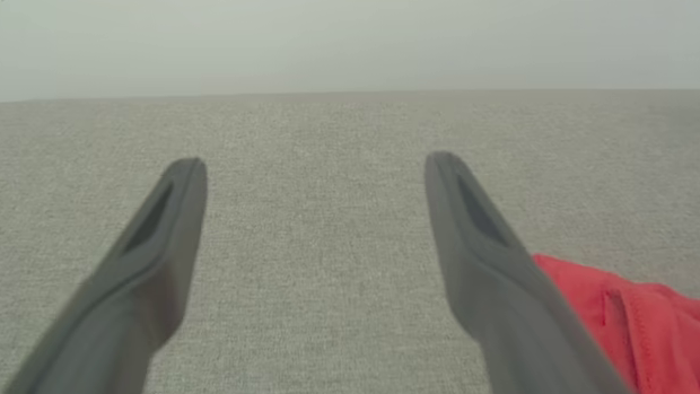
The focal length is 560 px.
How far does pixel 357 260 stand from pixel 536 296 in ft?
0.79

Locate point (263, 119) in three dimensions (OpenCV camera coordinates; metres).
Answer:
(-0.072, -0.065, 0.455)

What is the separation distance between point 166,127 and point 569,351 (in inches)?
16.51

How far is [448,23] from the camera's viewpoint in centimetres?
65.5

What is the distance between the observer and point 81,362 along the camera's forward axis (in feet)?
0.22

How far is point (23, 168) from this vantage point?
387mm

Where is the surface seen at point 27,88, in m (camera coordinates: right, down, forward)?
(-0.408, -0.137, 0.676)

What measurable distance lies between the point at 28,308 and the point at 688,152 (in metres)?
0.44

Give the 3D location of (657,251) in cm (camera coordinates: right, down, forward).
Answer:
(17.6, 3.1, 32.2)

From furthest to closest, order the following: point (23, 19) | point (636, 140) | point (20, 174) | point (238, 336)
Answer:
point (23, 19), point (636, 140), point (20, 174), point (238, 336)

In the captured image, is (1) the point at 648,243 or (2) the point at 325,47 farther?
(2) the point at 325,47

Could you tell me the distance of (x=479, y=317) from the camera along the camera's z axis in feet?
0.27

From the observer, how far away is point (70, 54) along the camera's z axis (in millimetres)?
651

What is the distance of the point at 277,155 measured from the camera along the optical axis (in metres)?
0.40

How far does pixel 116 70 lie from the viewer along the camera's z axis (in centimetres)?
66.6

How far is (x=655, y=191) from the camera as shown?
369 mm

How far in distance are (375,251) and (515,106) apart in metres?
0.23

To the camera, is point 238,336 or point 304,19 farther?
point 304,19

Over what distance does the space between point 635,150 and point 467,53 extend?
314mm

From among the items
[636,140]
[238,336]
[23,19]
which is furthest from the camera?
[23,19]

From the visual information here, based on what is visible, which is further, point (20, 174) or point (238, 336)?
point (20, 174)

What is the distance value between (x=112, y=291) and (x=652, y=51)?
2.564ft

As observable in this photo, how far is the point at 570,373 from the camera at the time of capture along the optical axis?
6.5 cm
